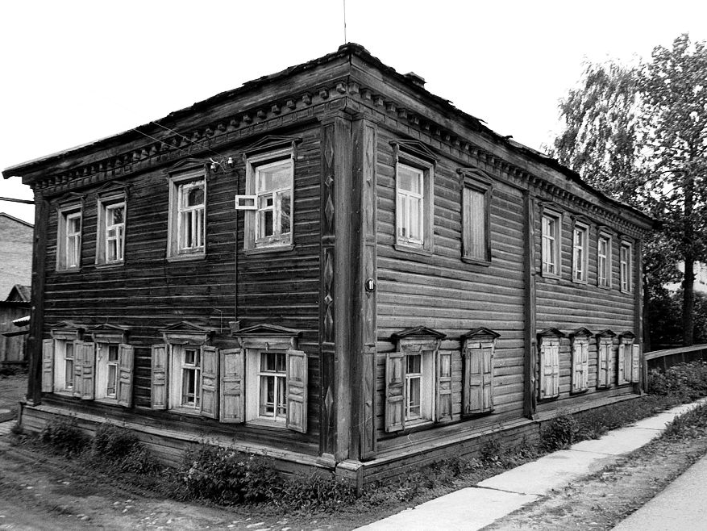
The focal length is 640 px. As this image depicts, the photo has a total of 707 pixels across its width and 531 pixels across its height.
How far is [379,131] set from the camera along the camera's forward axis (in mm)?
11078

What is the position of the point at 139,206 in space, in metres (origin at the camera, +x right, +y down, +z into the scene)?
(-4.83, -1.34, 14.40)

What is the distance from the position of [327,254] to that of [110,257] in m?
7.39

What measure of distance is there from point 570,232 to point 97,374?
13.1 m

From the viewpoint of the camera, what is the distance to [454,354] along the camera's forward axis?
42.3 ft

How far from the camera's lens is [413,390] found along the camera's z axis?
11985 mm

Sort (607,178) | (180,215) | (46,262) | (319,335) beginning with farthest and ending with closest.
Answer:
(607,178)
(46,262)
(180,215)
(319,335)

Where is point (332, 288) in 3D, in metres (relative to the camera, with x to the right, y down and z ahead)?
(-0.34, 0.37, 10.36)

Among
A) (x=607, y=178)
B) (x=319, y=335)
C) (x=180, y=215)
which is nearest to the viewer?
(x=319, y=335)

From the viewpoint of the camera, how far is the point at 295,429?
1065 cm

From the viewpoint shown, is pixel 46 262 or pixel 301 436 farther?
pixel 46 262

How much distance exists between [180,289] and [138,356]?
2142mm

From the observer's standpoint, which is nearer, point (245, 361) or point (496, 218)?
point (245, 361)

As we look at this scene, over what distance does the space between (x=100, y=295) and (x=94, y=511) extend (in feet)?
19.3

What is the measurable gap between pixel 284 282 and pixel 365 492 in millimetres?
3751

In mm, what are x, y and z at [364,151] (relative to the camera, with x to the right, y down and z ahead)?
(186, -1888, 10547)

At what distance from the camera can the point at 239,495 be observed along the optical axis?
10733mm

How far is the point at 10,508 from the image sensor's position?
36.9 feet

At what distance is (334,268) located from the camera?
10.3 m

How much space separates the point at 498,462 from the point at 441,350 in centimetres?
262

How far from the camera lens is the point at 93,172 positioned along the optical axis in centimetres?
1564

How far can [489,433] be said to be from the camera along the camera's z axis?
13.4m

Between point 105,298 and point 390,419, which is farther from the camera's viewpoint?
point 105,298
